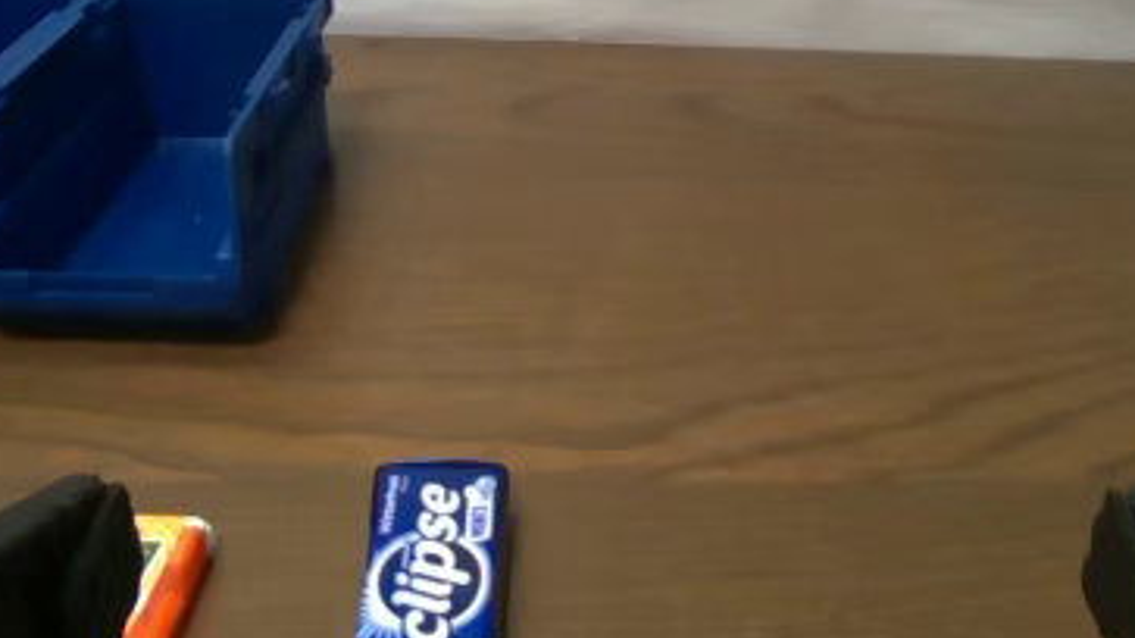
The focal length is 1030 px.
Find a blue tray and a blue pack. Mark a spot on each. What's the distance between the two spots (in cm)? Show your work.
Blue tray: pixel (26, 145), depth ≈ 37.6 cm
Blue pack: pixel (436, 570), depth ≈ 26.6 cm
Offset in the image plane ≈ 20.6 cm
Depth offset = 37.6 - 26.6 = 11.0 cm
Straight-line distance = √(offset in the image plane² + depth offset²) = √(20.6² + 11.0²) = 23.4 cm
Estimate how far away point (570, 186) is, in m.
0.48
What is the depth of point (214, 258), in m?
0.41
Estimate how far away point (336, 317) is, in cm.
38.8
